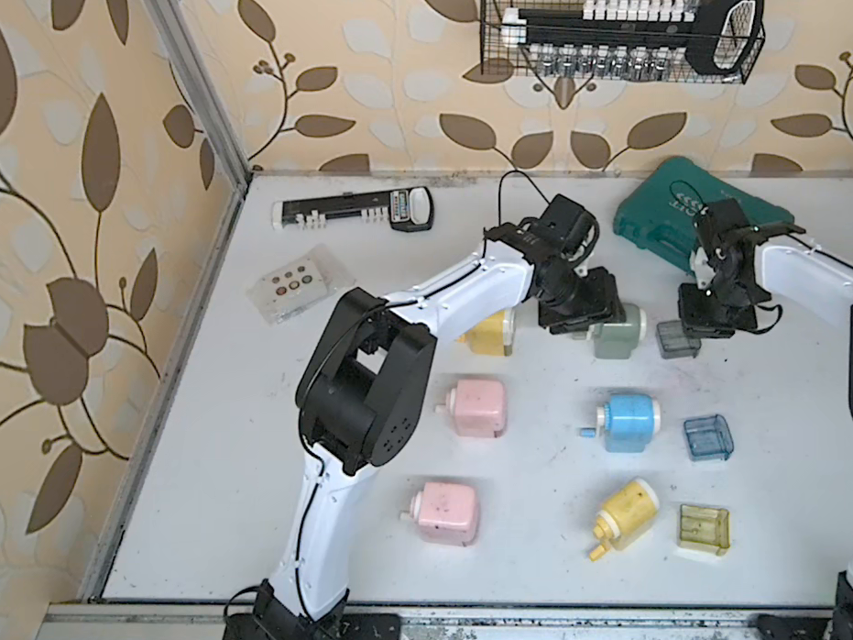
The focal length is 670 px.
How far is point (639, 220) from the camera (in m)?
1.106
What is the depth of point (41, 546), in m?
0.767
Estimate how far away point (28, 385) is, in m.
0.754
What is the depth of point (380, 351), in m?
0.599
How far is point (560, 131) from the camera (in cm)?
118.8
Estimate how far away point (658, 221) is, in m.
1.094
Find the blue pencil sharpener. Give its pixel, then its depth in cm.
(625, 422), 85.0 cm
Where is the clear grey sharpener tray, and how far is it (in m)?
(674, 346), 1.000 m
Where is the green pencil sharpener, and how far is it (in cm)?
(614, 341), 95.6 cm
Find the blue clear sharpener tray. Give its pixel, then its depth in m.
(709, 438), 0.920 m
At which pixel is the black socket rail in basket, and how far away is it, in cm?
(717, 29), 84.7 cm
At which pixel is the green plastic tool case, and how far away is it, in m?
(677, 205), 1.113 m
